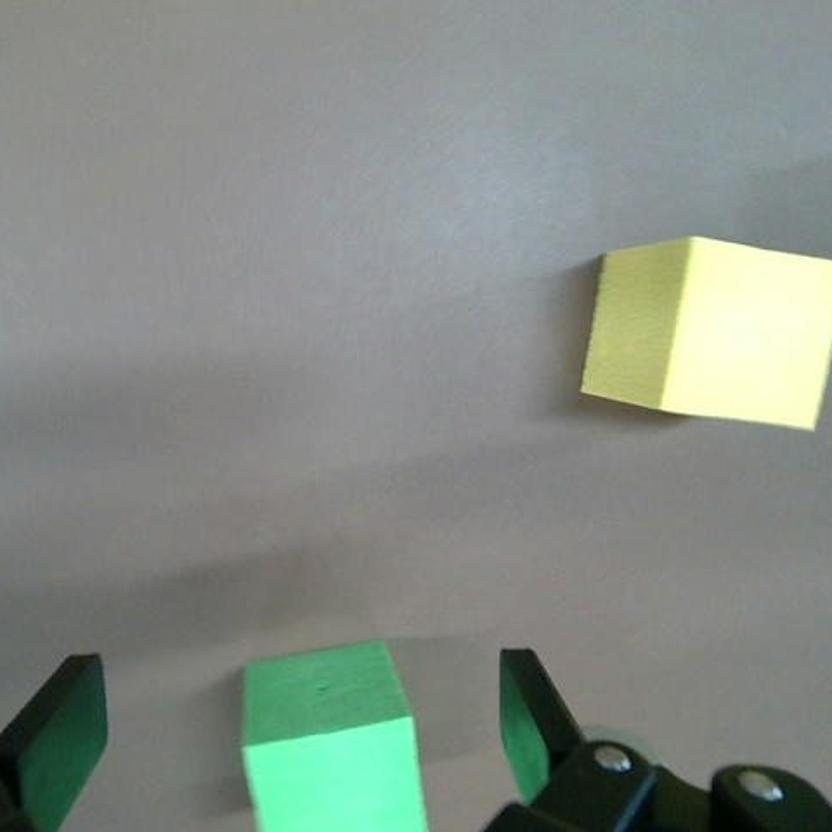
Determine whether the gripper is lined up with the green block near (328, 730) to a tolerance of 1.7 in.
No
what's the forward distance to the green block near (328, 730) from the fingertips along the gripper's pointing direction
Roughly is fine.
7 cm
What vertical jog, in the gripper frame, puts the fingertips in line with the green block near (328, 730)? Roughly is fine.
Down by 6 cm
